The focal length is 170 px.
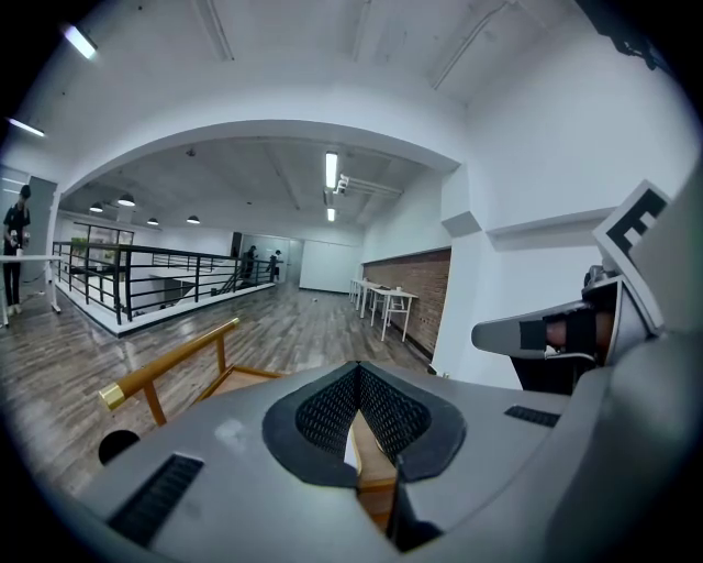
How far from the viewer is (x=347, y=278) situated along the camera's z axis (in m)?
5.79

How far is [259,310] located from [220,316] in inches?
31.68

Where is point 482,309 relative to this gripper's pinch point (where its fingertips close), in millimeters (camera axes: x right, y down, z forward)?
(1067, 183, 1089)

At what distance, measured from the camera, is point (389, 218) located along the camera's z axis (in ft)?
12.38

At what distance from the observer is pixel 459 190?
1.25 m

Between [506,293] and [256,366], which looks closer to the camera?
[506,293]

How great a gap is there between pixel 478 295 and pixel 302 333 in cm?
220.5

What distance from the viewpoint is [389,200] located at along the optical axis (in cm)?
390.2

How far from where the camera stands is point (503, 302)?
1.10 metres

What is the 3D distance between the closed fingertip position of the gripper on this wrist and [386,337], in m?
2.69

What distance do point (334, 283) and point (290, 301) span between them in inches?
75.08

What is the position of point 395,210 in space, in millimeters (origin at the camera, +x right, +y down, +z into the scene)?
(888, -1560, 3433)

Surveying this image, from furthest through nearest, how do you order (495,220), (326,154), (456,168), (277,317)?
1. (277,317)
2. (326,154)
3. (456,168)
4. (495,220)

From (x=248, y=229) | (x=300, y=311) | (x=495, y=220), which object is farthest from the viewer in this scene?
(x=248, y=229)

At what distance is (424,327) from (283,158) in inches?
163.49

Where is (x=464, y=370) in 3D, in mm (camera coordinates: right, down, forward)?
(960, 782, 1218)

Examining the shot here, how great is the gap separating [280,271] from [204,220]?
126.20 inches

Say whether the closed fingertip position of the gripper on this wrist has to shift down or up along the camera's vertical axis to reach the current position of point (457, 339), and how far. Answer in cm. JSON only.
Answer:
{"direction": "down", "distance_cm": 46.6}

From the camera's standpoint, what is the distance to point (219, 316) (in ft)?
7.52

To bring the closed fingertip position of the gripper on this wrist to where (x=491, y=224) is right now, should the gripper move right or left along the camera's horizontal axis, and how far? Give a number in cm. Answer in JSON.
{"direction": "right", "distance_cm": 111.8}

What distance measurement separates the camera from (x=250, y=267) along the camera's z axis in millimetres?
4820

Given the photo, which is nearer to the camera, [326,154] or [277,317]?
[326,154]

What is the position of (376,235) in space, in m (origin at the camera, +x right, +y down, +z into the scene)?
(0.599, -1.322, 4.682)

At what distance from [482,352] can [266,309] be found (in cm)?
355.6

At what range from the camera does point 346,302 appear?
5.00 metres

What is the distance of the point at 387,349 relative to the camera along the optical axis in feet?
7.11

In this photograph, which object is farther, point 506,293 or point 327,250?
point 327,250
